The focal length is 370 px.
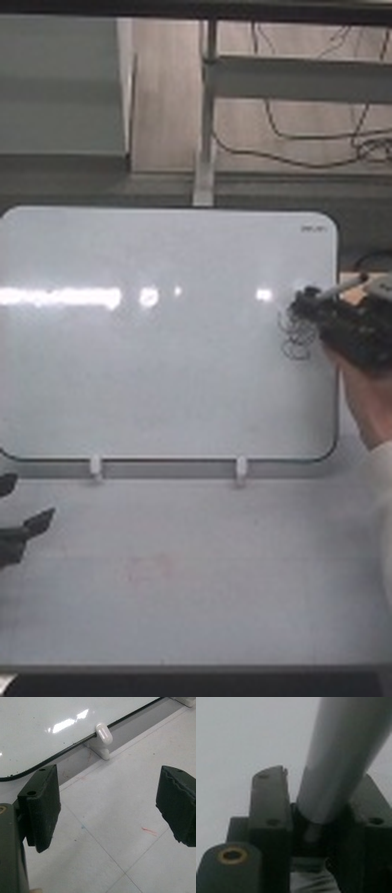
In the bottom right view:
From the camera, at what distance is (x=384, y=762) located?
0.394ft

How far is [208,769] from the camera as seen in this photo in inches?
5.93

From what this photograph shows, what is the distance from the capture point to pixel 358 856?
7.9cm

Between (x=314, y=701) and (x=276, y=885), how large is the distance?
8.1cm

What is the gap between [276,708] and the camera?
0.145 m

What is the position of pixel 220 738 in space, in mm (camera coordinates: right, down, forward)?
(-31, -24, 153)

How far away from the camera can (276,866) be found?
0.079 meters

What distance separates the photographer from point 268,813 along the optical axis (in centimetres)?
8.3

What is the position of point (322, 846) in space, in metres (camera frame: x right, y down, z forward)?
(0.007, 0.013, 0.095)

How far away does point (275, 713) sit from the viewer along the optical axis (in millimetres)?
145

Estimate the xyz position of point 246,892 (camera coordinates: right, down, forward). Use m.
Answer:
(-0.008, 0.016, 0.062)

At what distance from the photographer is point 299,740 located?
136 millimetres

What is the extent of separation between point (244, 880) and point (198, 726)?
4.42 inches

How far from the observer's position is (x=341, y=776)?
0.067m
